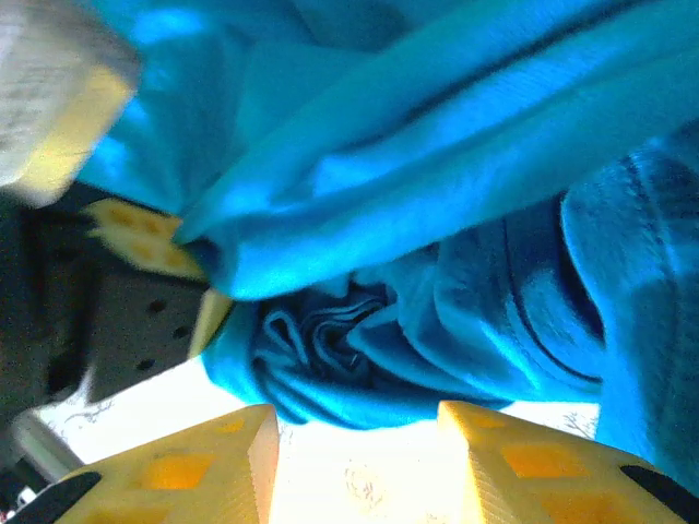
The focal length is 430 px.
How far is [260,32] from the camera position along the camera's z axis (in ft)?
0.640

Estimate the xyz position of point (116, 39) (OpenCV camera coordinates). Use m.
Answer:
(-0.047, -0.044, 0.083)

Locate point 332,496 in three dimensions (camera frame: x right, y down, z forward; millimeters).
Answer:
(-10, 113, 204)

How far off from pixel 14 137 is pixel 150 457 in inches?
2.55

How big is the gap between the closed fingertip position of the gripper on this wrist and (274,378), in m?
0.077

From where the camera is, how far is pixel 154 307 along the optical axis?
13.4 centimetres

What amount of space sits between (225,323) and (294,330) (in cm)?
2.6

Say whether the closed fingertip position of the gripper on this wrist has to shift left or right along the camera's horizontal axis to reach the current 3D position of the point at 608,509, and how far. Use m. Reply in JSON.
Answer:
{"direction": "right", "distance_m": 0.034}

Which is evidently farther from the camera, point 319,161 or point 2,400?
point 319,161

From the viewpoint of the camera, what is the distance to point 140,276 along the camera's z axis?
0.124 meters

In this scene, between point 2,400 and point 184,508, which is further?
point 2,400

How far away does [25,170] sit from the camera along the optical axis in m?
0.084

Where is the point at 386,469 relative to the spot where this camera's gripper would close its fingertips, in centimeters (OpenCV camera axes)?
(1.4, 5.8, 9.8)

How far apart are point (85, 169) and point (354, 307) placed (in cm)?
18.6

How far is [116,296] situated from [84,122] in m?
0.054

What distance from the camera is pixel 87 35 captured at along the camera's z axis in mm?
79

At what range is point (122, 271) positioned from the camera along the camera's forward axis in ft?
0.396

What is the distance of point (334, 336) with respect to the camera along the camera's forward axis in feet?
0.577

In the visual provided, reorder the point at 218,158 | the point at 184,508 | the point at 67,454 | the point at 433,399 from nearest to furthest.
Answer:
the point at 184,508 → the point at 433,399 → the point at 218,158 → the point at 67,454

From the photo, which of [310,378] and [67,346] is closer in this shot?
[67,346]

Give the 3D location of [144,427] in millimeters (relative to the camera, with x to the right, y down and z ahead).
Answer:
(-127, 101, 257)

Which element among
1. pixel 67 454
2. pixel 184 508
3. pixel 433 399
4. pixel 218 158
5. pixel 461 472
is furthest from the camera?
pixel 67 454

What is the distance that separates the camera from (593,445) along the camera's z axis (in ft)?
0.226

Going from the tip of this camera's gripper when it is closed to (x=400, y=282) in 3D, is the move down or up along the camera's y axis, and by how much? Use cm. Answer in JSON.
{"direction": "up", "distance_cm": 2.8}

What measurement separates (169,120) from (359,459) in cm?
19.5

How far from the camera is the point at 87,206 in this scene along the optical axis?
0.135 meters
